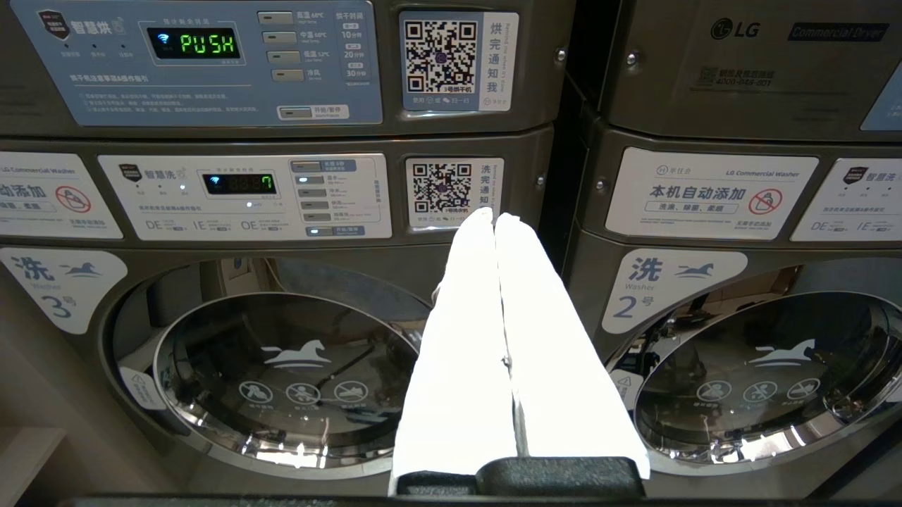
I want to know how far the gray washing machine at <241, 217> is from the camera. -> about 495 millimetres
